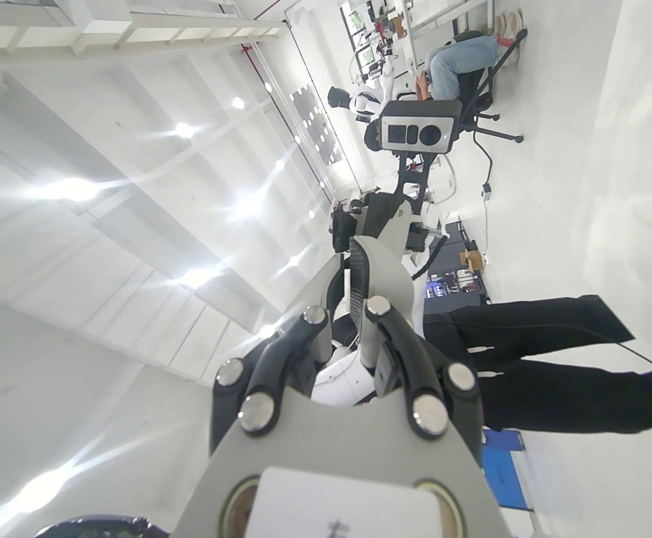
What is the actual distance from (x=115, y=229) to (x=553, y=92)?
477.9 centimetres

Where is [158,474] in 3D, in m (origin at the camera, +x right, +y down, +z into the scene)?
(-2.271, 2.703, 2.743)

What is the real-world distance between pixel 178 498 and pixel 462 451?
467.4 centimetres

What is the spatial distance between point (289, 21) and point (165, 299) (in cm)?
660.9

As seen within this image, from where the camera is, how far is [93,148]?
303.4 cm

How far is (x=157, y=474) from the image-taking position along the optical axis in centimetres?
273.1

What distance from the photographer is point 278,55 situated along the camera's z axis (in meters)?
5.885

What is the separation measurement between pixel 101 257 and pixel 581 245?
4.443m

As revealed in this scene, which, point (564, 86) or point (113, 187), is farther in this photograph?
point (113, 187)

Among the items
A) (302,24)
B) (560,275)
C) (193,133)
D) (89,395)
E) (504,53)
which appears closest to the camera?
(504,53)

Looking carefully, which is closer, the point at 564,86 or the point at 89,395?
the point at 564,86

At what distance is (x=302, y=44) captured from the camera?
220.30 inches

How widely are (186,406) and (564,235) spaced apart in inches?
181.40

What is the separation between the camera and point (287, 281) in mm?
5408

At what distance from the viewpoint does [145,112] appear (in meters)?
3.620

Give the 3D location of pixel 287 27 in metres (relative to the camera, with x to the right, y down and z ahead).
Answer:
(-1.398, -5.411, 5.475)

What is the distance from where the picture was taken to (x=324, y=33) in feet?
17.637

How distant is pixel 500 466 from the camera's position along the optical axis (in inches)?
133.26

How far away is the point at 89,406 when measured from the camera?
2.610 m

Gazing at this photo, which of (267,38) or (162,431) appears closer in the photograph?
(162,431)

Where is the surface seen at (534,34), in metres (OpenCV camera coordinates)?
(1.110, -1.275, 1.325)

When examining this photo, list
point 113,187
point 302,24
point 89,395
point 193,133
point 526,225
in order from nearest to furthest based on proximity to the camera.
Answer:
point 526,225 → point 89,395 → point 113,187 → point 193,133 → point 302,24

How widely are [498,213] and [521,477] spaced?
3.891 meters
